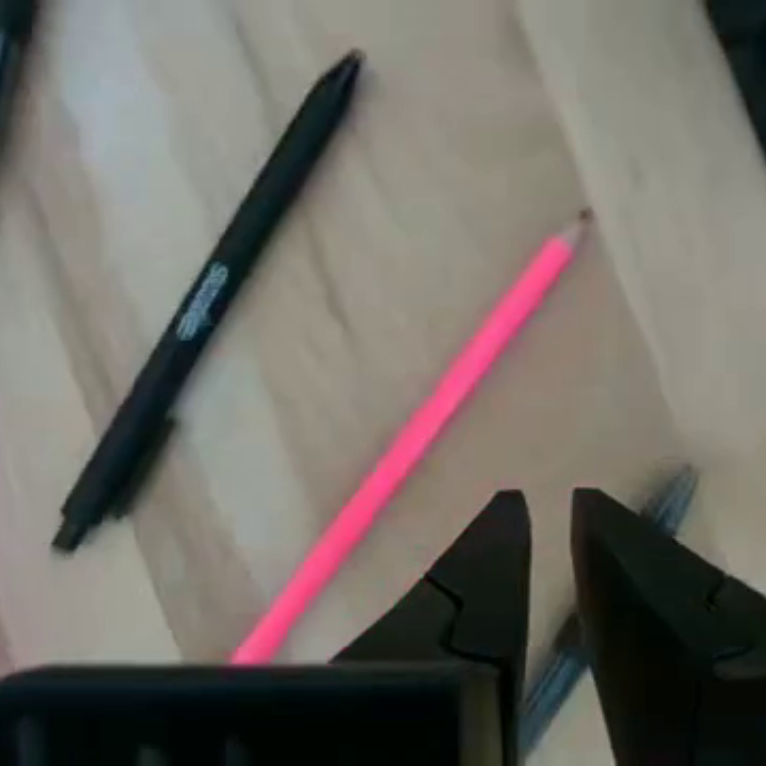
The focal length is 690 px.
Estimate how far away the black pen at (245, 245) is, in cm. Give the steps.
True size ≈ 14.0 cm
Edges: (71, 549), (357, 51)
Size in pixels = sqrt((357 - 71)^2 + (549 - 51)^2) = 574 px
Distance from the camera = focal length * true size / size in pixels = 690 * 14.0 / 574 = 16.8 cm
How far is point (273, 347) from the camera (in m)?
0.17
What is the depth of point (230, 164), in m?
0.17
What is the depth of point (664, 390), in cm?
17.2
